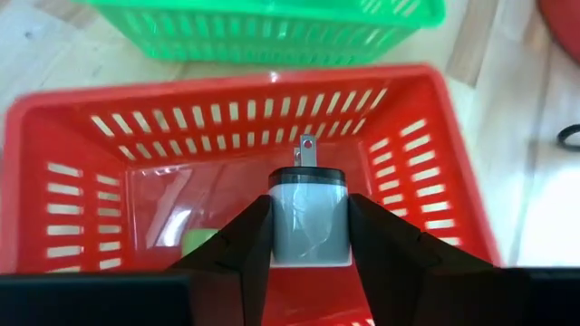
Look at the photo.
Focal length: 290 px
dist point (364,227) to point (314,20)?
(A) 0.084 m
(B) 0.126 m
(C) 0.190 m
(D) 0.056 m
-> A
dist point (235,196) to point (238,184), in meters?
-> 0.006 m
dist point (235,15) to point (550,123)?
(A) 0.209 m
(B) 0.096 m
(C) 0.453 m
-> A
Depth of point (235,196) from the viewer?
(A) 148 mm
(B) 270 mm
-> A
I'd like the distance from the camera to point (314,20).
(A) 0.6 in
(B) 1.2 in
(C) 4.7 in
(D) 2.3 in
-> C
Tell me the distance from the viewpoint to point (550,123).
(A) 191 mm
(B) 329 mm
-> A
